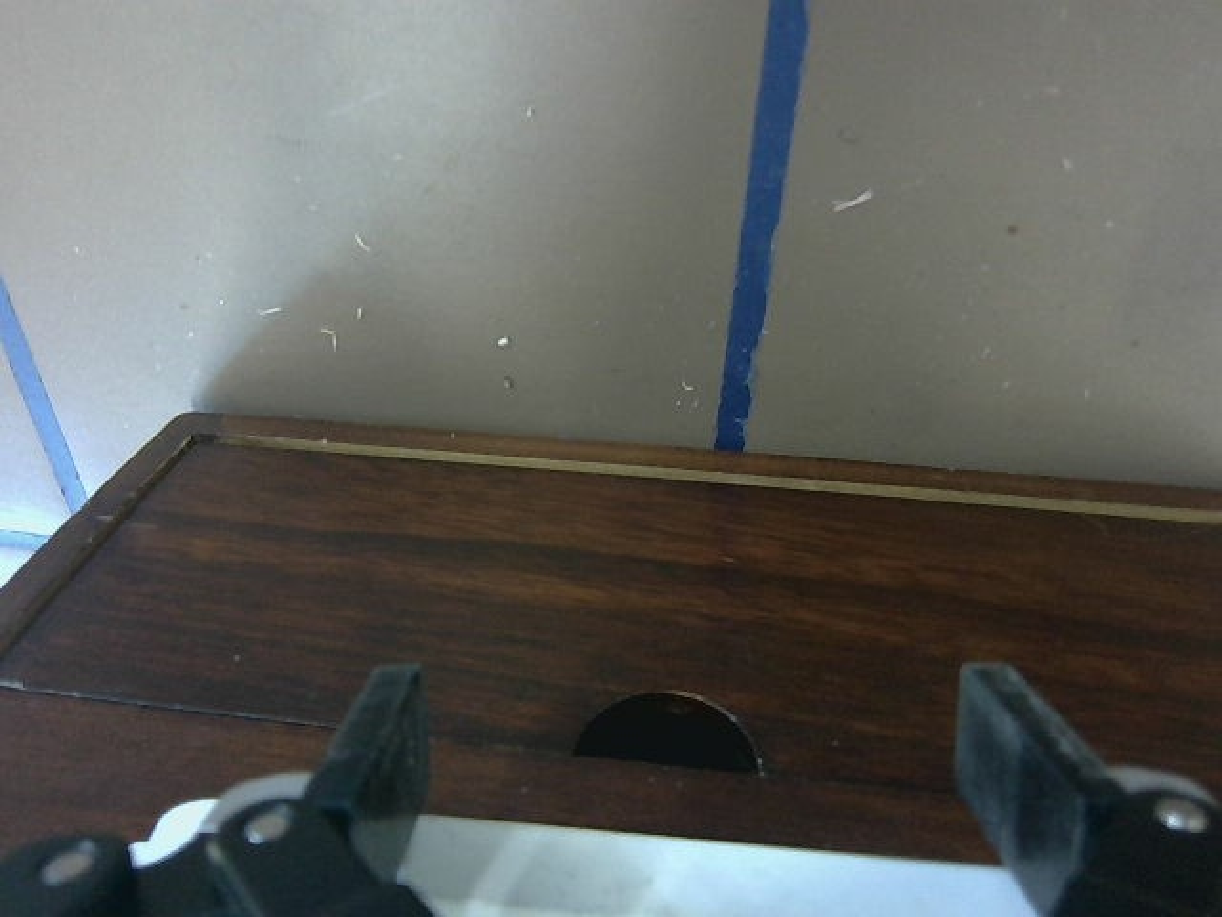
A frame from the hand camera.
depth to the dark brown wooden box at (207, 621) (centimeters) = 22.6
